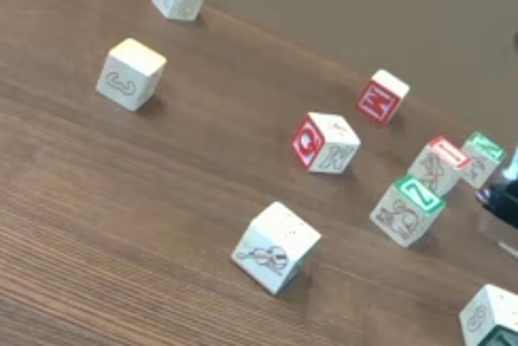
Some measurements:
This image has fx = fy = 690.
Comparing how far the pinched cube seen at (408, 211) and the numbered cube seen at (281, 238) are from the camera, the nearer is the numbered cube.
